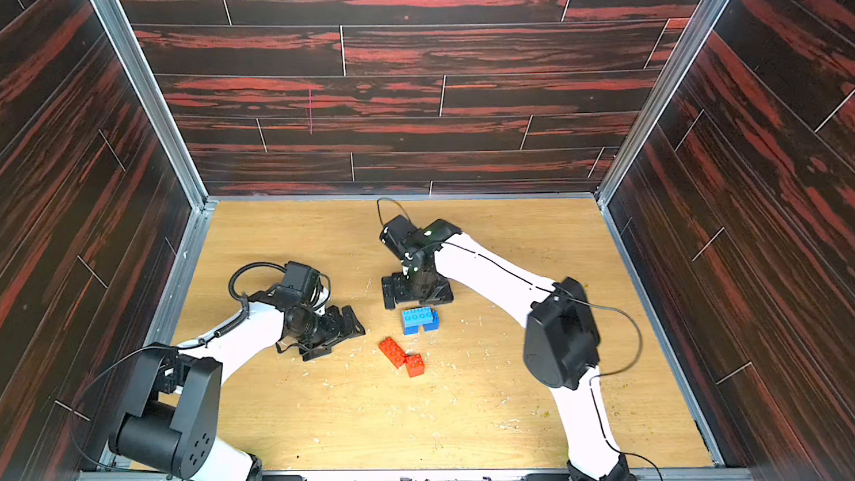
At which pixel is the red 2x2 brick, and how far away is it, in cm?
(416, 365), 87.4 cm
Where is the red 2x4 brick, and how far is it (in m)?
(394, 354), 0.910 m
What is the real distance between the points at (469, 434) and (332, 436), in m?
0.269
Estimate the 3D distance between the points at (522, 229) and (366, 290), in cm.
46.3
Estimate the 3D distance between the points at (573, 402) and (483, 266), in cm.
22.2
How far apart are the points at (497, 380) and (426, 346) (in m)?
0.164
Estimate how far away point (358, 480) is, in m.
0.784
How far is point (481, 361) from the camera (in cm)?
91.8
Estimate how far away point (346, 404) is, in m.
0.864
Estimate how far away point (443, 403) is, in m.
0.864
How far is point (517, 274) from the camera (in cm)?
58.7
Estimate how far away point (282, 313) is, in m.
0.644
